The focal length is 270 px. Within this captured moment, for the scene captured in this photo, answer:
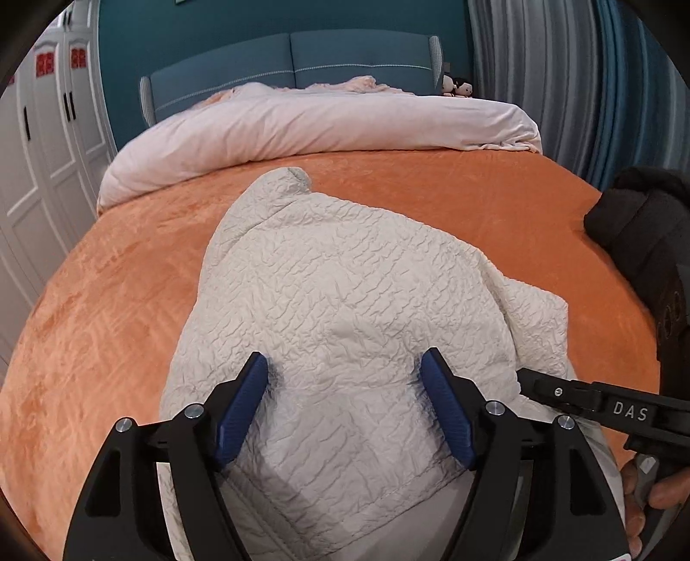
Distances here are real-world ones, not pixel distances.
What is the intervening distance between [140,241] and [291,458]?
57.6 cm

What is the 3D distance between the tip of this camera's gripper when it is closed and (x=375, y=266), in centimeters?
5.2

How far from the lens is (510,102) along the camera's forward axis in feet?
3.89

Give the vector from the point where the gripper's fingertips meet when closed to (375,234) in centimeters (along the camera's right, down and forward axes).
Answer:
(1.8, -6.8, 2.6)

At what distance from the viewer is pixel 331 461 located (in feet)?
0.30

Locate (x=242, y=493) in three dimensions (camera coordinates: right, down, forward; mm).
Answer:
(-42, 82, 79)

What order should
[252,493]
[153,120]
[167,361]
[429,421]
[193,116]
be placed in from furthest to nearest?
[153,120]
[193,116]
[167,361]
[429,421]
[252,493]

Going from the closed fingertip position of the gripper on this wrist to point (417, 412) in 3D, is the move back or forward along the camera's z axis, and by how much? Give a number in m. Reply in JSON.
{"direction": "back", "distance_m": 0.026}

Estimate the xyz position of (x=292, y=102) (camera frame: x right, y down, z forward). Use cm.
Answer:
(-15.8, -54.9, 63.2)

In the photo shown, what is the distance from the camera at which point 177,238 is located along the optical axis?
424 millimetres

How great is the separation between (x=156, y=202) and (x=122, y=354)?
1.875ft

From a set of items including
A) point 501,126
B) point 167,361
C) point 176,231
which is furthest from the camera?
point 501,126

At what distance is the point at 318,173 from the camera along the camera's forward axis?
576 millimetres

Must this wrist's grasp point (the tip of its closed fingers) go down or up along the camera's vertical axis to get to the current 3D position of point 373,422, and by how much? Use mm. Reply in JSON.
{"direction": "down", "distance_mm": 21}

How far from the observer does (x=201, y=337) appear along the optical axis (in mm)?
132

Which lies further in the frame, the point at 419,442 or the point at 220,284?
the point at 220,284

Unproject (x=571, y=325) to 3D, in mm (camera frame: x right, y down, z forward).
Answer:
(261, 41, 226)

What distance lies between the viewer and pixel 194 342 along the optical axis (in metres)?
0.13

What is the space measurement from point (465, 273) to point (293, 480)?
5.53 inches

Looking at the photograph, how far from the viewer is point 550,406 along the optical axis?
115 millimetres

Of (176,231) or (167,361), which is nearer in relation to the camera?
(167,361)

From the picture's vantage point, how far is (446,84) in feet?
4.53

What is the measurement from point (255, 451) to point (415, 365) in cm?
8.2

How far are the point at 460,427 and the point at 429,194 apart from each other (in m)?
0.47

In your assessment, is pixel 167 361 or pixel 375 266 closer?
pixel 375 266

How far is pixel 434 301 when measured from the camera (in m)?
0.14

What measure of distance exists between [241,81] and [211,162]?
0.97 m
